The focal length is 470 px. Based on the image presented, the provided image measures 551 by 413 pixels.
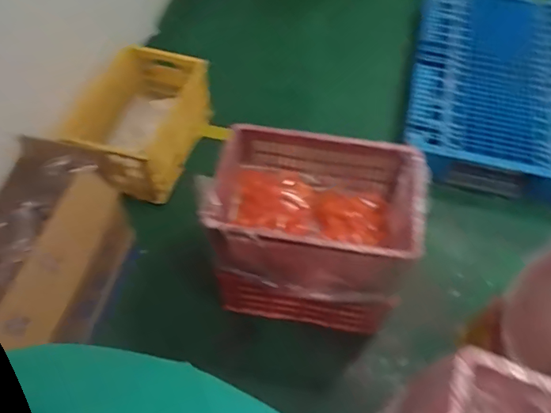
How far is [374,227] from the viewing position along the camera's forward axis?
1.222 m

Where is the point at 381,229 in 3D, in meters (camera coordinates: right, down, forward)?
(0.271, 0.059, 1.206)

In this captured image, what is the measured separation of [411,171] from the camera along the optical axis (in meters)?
1.107

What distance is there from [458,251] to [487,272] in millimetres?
125

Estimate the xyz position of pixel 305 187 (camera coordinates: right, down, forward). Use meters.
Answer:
(0.081, -0.049, 1.254)

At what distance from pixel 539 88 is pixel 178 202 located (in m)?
1.365

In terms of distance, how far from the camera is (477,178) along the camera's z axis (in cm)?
162.7

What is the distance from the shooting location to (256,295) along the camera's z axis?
1315 millimetres

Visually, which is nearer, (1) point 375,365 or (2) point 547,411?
(2) point 547,411

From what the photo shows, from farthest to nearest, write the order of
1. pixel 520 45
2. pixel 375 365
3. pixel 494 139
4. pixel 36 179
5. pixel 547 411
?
pixel 520 45 → pixel 494 139 → pixel 375 365 → pixel 36 179 → pixel 547 411

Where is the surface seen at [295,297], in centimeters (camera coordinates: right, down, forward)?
(5.4, 24.3, 126.2)

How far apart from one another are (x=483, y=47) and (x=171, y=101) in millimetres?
1237

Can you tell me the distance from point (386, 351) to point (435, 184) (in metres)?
0.612

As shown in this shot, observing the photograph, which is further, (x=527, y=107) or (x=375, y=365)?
(x=527, y=107)

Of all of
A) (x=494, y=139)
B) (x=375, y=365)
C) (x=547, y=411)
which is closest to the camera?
(x=547, y=411)

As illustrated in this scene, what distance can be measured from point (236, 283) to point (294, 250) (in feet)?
1.123

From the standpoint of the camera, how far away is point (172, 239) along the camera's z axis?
1.484 metres

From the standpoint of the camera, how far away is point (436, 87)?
1.732m

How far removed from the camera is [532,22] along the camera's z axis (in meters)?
1.849

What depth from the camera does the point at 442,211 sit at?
1.680 meters

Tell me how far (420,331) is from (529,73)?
1113 mm

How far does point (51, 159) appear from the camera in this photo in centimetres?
108.4
